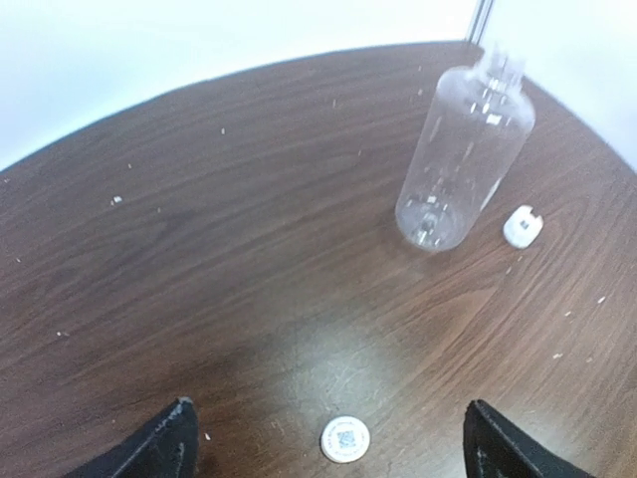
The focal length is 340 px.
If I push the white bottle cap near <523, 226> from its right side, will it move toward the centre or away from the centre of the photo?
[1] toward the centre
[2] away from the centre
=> 1
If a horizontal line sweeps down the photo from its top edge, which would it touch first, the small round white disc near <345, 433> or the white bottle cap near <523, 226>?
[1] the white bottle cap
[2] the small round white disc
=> 1
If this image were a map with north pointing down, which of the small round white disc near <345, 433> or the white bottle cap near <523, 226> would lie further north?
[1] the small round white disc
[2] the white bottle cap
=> 1
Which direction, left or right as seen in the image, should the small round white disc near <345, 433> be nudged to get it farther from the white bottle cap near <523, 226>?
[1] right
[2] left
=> 2
